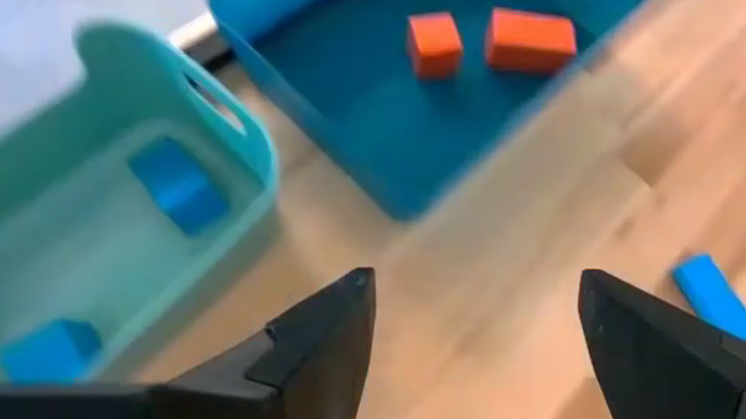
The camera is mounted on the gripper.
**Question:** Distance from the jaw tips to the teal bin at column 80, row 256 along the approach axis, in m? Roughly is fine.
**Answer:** 0.15m

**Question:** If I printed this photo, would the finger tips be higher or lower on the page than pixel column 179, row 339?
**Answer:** higher

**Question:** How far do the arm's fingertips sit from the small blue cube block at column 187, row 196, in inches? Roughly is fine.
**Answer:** 9in

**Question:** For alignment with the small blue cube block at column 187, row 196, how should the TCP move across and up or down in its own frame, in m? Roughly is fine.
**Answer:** left by 0.16m, down by 0.03m

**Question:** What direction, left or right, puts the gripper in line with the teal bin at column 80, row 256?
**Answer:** left

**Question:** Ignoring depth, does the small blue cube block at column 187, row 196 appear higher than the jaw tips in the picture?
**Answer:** yes

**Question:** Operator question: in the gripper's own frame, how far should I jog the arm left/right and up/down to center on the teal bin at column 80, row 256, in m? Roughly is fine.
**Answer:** left by 0.22m, down by 0.06m

